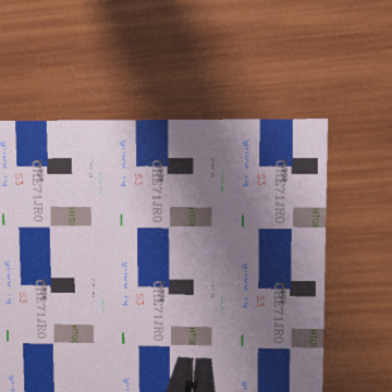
- What lateral correction lines the TCP up with the sheet of paper located at x=114, y=253?
- It's 6.1cm left.
- How far forward along the tool axis does the sheet of paper located at x=114, y=253 sit relative to the gripper's fingertips?
- Around 10.4cm forward.
- In the wrist-mounted camera's frame, is an up or a down shift needed to point at the sheet of paper located at x=114, y=253?
- Up, in the image.
